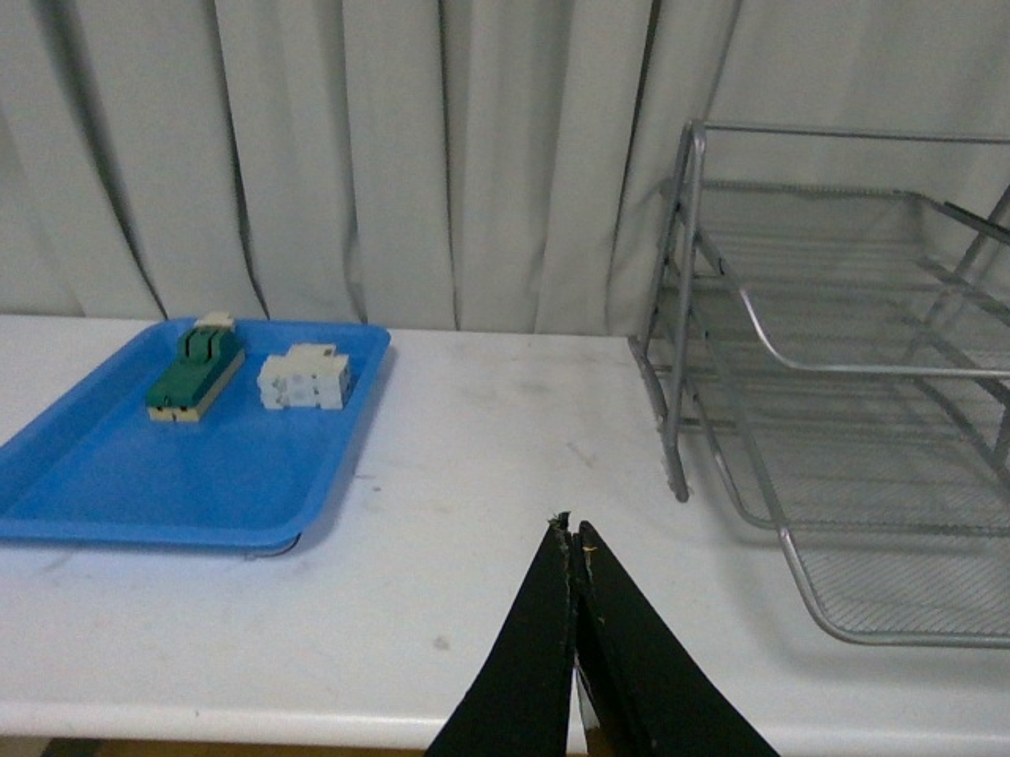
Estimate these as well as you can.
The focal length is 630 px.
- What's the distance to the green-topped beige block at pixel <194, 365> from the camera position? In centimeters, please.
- 61.1cm.
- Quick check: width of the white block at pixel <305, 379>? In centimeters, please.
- 8.2cm.
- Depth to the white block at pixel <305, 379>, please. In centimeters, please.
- 58.3cm.
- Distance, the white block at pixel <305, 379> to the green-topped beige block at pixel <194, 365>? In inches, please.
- 4.8in.
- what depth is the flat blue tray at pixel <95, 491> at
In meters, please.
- 0.492m.
